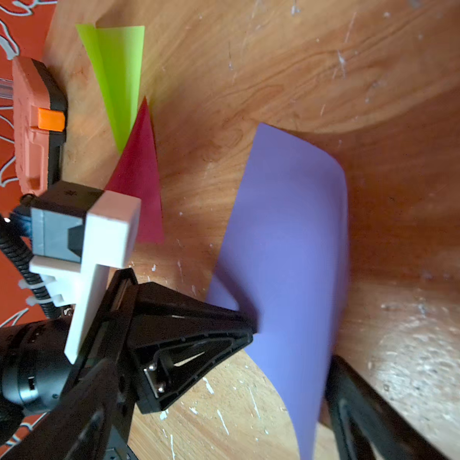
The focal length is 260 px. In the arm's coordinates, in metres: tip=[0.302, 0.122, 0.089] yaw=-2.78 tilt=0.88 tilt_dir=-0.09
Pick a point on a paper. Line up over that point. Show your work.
Paper: at (280, 275)
Spot straight below the gripper: (322, 309)
Error right in the image ≈ -0.027 m
Error up in the image ≈ 0.012 m
Image right, in the arm's axes = (cos(yaw), sin(yaw)) = (cos(-2.78), sin(-2.78)) = (-0.935, -0.354)
Image up, in the arm's axes = (-sin(yaw), cos(yaw)) = (0.354, -0.935)
Move = error right * image right + error up * image up = -0.027 * (-0.935, -0.354) + 0.012 * (0.354, -0.935) = (0.029, -0.002) m
New position = tip + move = (0.302, 0.122) + (0.029, -0.002) = (0.331, 0.120) m
Distance to move = sqrt(0.029^2 + (-0.002)^2) = 0.029 m
Lined up before moving (within 0.02 m)? 0.029 >= 0.02, so no
